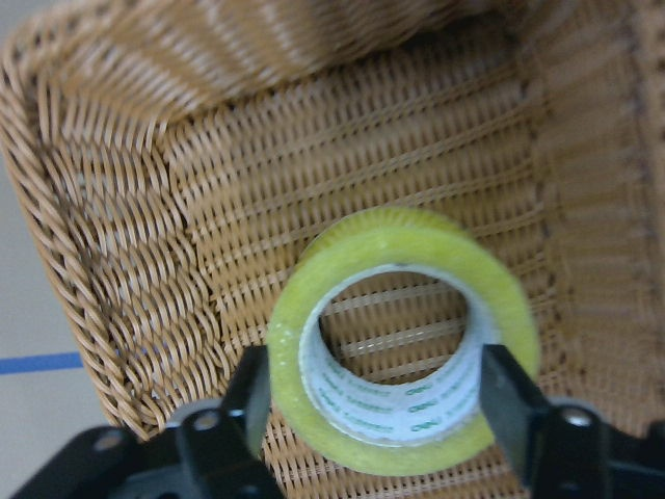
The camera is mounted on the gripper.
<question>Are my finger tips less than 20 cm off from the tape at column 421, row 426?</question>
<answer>yep</answer>
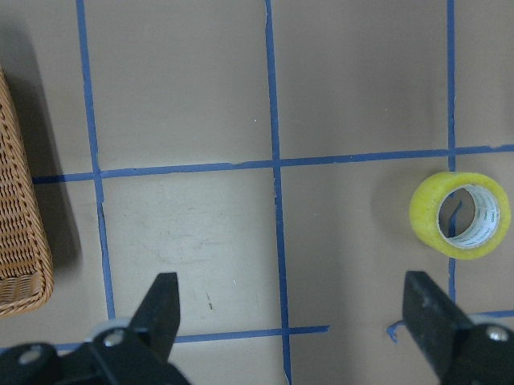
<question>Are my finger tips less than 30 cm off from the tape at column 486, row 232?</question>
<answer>nope</answer>
